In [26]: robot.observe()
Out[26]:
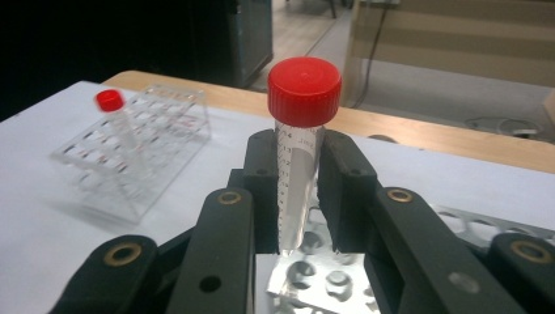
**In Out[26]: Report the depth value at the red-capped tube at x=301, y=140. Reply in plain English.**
The depth is 0.3 feet.

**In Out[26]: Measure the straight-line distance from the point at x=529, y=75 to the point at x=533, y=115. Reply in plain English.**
Close to 2.0 feet.

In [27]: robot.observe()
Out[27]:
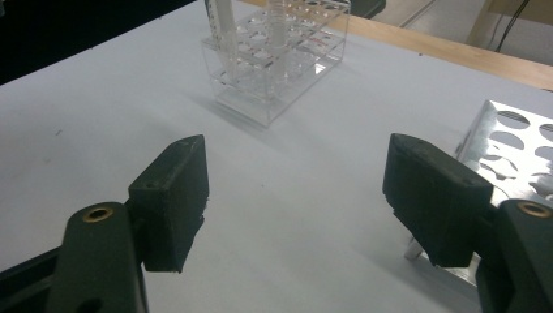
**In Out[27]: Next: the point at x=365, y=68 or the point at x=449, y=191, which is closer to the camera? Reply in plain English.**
The point at x=449, y=191 is the nearer one.

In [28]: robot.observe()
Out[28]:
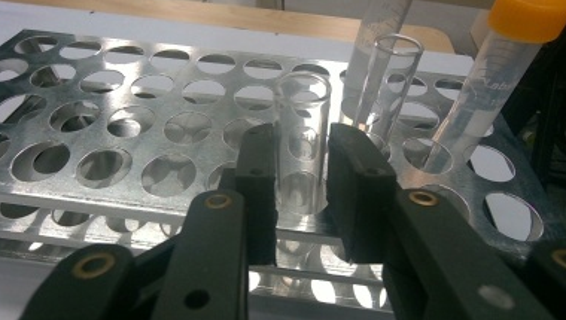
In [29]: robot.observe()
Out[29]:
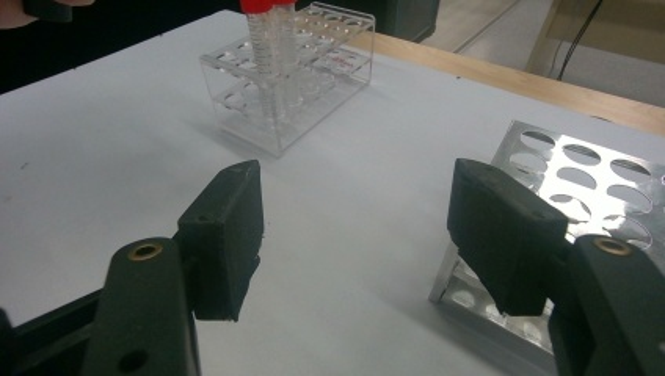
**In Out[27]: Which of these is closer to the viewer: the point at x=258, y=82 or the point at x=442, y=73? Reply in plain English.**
The point at x=258, y=82 sits closer.

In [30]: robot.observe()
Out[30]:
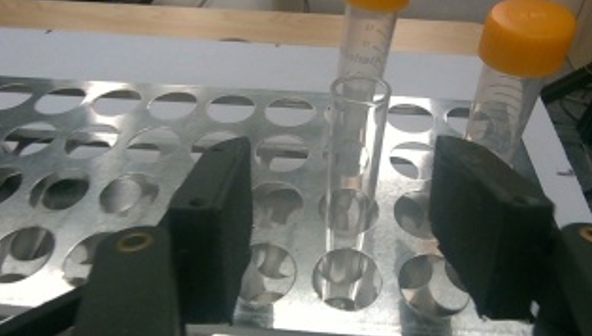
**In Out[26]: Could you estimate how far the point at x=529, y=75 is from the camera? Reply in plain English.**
About 3.9 feet from the camera.

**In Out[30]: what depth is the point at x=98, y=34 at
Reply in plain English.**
Depth: 1.2 feet.

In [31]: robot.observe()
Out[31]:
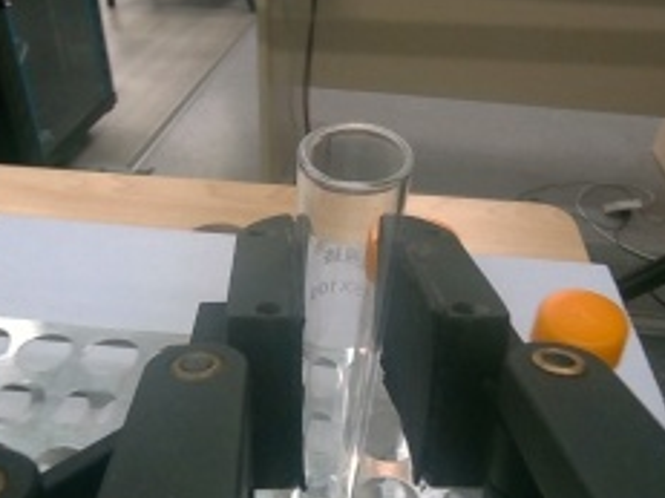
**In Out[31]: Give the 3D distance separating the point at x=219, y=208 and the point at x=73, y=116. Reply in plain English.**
Roughly 5.0 feet.

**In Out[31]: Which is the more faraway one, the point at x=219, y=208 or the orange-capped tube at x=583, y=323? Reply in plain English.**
The point at x=219, y=208 is further away.

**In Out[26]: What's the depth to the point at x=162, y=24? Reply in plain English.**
It's 4.4 feet away.

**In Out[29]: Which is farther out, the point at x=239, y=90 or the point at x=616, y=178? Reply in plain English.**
The point at x=239, y=90 is more distant.

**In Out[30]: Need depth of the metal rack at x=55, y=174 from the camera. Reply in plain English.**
0.5 feet or so.

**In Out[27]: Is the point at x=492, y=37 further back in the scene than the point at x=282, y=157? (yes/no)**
Yes.

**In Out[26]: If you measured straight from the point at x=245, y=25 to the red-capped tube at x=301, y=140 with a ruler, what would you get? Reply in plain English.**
I'd say 5.5 feet.

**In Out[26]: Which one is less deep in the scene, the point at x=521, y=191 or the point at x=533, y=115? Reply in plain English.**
The point at x=521, y=191 sits closer.

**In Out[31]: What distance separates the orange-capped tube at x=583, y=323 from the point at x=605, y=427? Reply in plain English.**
0.3 feet

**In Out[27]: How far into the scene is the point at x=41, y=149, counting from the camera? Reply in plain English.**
Maybe 0.9 feet.

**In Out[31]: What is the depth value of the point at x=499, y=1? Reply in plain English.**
Roughly 4.4 feet from the viewpoint.

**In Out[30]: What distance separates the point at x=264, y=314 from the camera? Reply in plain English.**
Roughly 0.3 feet.

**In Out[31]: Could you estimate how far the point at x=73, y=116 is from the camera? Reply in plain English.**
5.9 feet from the camera.

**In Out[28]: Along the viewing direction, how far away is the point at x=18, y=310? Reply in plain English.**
Roughly 0.5 feet.

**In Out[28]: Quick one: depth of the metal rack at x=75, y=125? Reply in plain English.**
The metal rack at x=75, y=125 sits about 0.4 feet away.

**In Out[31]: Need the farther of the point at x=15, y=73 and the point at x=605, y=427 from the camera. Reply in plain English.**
The point at x=15, y=73 is more distant.

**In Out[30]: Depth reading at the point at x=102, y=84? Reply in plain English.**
Maybe 0.6 feet.

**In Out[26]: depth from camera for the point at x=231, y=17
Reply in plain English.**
That's 4.5 feet.

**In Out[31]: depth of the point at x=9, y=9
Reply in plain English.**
About 4.6 feet.

